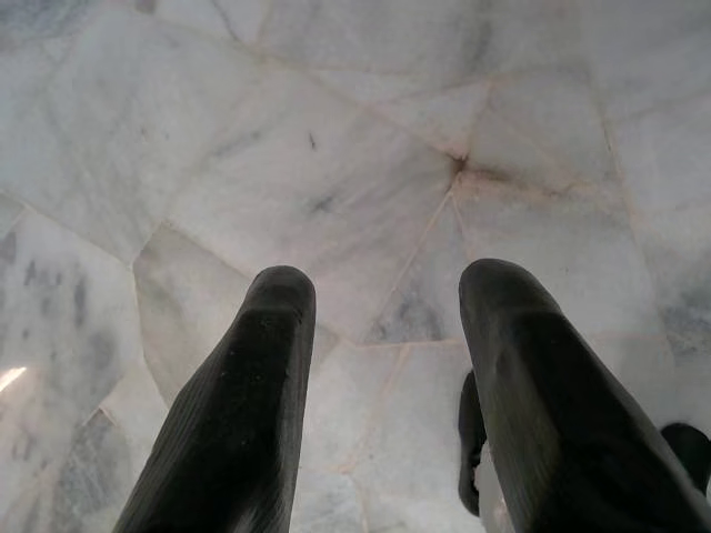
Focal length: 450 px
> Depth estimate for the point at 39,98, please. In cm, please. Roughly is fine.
~79 centimetres.
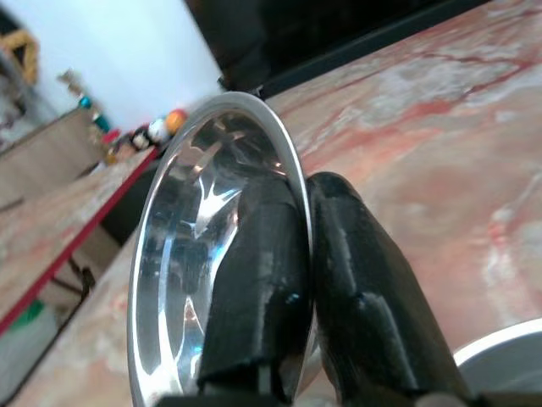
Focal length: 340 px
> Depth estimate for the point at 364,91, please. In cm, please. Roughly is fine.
~56 centimetres.
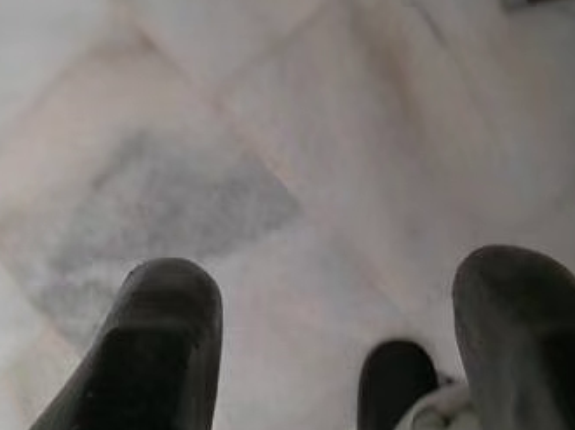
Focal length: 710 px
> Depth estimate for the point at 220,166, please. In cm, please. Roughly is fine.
~66 centimetres.
